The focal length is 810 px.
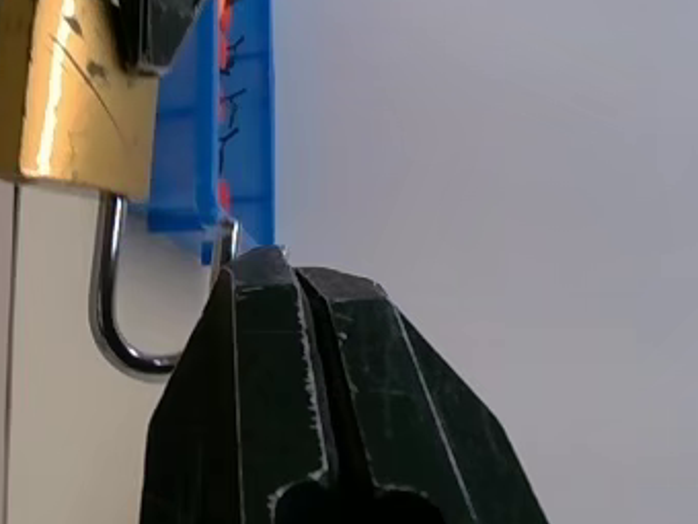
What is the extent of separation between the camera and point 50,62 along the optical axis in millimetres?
86

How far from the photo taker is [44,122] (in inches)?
3.36

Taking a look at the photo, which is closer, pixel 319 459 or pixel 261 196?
pixel 319 459

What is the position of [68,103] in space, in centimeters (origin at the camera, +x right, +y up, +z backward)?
(-3.2, 1.8, -8.9)

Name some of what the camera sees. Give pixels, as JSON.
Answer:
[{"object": "shackle", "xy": [124, 327]}]

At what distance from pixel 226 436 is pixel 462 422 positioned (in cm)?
1.9

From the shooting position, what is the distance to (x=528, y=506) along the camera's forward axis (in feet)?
0.21

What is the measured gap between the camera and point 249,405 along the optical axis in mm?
63

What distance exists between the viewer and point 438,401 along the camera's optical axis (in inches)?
2.70

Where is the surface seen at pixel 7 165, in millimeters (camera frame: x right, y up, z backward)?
(-37, 10, -83)

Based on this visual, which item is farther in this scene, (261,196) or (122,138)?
(261,196)

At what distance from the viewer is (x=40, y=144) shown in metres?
0.09

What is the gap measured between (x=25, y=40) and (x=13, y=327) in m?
0.28

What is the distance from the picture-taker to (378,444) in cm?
6.2

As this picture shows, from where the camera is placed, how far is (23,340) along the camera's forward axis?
34.3cm
